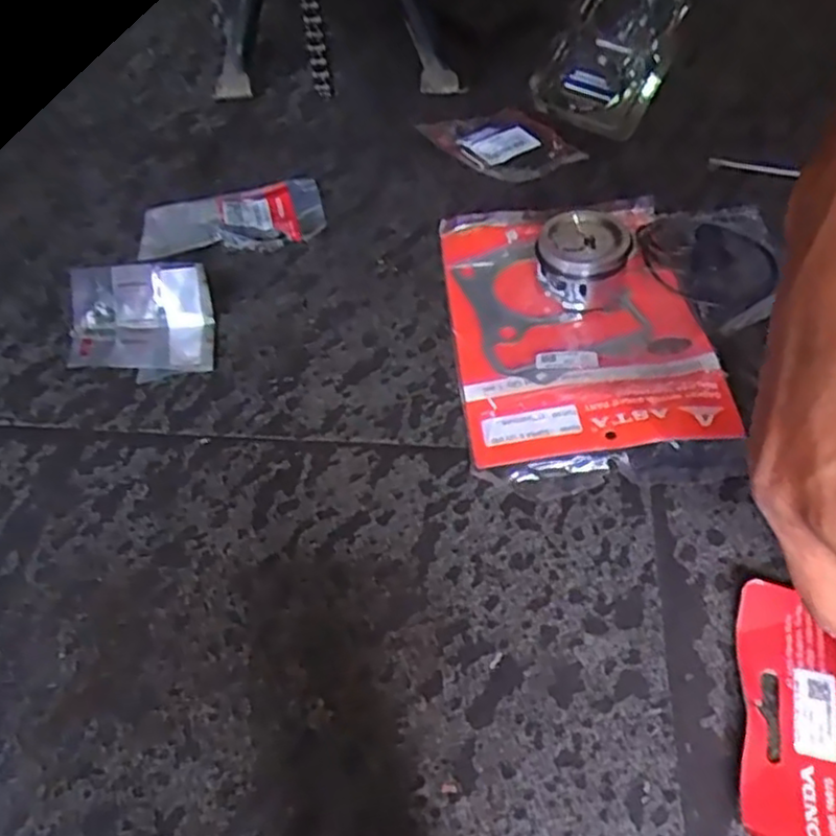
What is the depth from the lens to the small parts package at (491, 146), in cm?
56.4
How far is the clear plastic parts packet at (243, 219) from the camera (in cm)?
52.4
